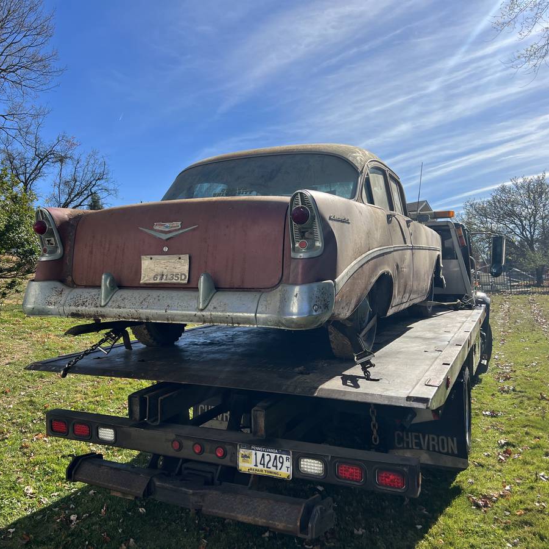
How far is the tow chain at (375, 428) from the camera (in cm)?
290.4
